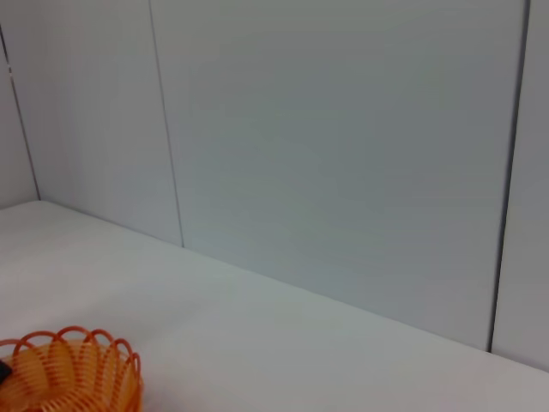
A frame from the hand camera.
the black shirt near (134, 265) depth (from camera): not in view
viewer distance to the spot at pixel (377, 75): 17.6 in
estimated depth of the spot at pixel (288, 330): 19.4 in
